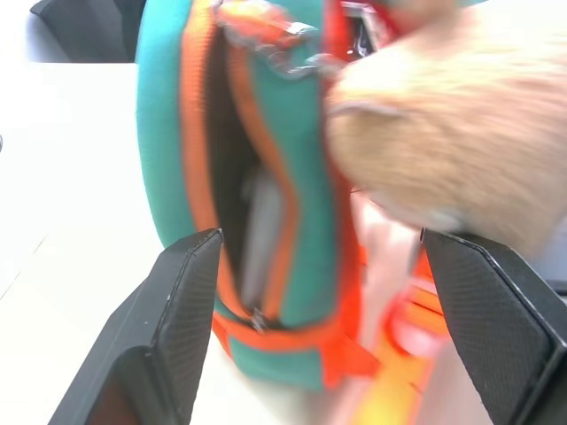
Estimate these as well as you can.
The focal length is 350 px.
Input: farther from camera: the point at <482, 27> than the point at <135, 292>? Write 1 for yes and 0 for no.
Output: 1
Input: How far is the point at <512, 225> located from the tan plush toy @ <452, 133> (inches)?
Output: 1.0
